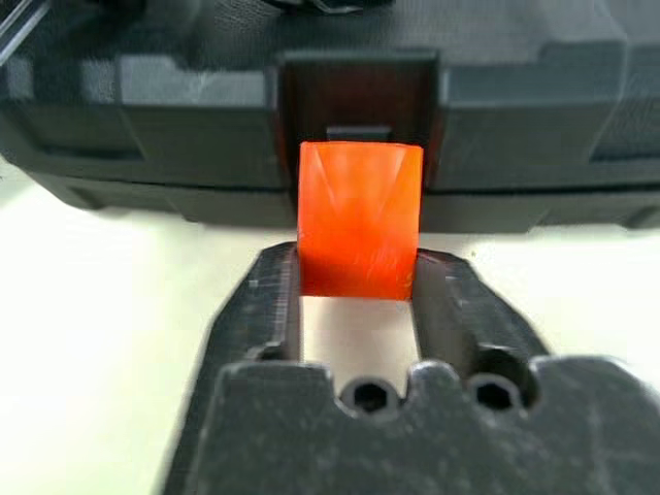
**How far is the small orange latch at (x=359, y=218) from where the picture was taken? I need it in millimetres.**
91 millimetres

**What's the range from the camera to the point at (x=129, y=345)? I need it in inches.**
5 inches

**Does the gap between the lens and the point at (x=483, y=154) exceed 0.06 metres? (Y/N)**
Y

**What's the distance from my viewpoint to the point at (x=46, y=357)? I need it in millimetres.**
129 millimetres

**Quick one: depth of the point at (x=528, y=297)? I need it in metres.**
0.12 metres

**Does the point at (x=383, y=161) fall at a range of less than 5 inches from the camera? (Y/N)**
Y

